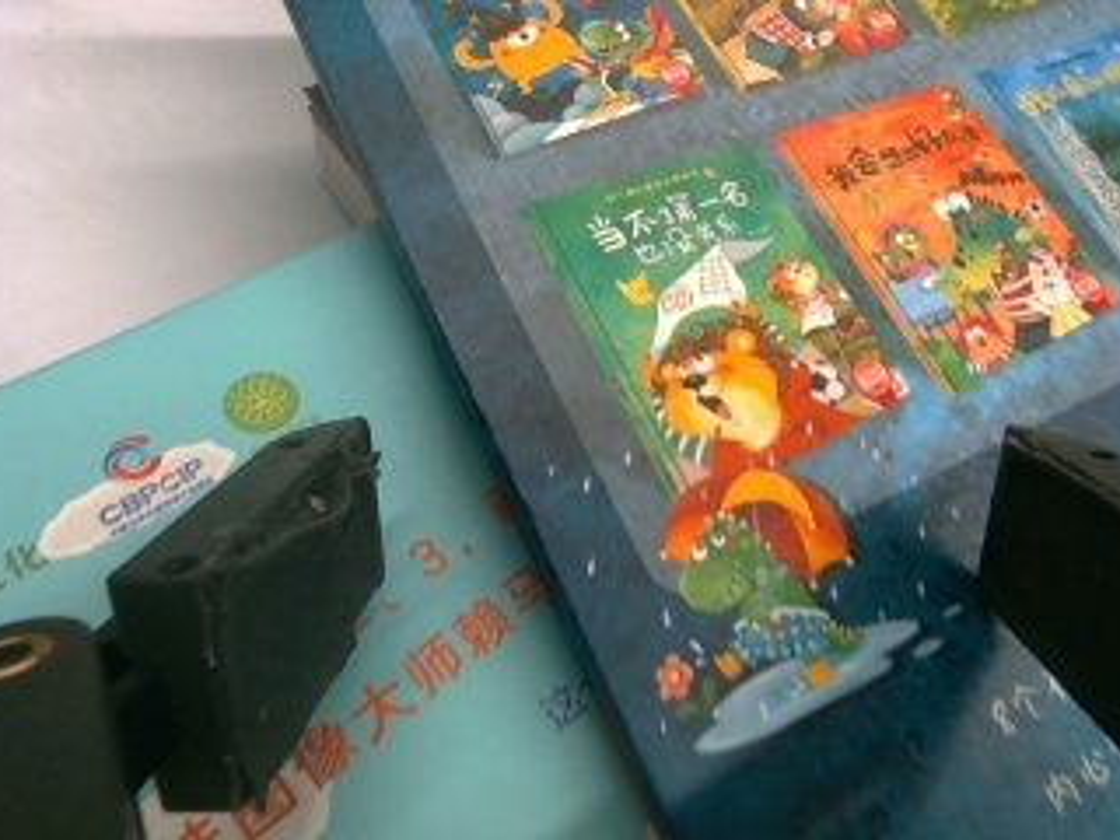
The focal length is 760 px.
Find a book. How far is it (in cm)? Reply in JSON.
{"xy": [964, 246], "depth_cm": 12.3}
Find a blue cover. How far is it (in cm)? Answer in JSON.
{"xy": [957, 750], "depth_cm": 8.3}
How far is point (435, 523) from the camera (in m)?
0.10
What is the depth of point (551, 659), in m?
0.10
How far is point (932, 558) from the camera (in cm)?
9.4
